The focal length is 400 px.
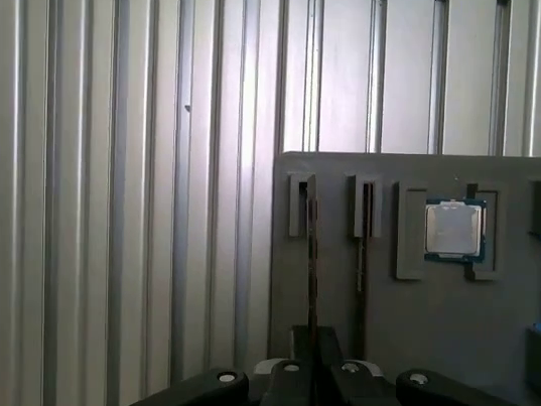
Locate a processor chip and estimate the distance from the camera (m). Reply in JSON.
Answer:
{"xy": [454, 229], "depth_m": 0.230}

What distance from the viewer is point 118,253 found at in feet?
0.820

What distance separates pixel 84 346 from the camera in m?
0.250

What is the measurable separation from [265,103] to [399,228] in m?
0.111

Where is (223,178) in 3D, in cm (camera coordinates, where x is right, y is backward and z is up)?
(-2.9, -24.8, 1.5)

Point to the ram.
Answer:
(312,261)

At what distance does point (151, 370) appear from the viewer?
0.249m

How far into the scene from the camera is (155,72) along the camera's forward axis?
0.249 meters

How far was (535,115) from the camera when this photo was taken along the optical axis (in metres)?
0.246

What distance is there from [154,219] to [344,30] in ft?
0.542

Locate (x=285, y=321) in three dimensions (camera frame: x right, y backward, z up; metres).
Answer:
(0.009, -0.240, -0.072)

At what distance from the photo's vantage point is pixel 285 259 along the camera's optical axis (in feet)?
0.789

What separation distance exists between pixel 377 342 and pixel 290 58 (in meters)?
0.182

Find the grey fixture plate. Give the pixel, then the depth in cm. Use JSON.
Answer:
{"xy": [414, 321], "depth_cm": 23.9}

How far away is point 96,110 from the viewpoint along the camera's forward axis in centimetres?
24.8

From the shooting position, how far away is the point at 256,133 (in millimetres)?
248

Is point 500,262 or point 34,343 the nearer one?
point 500,262

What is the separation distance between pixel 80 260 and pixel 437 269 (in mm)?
221
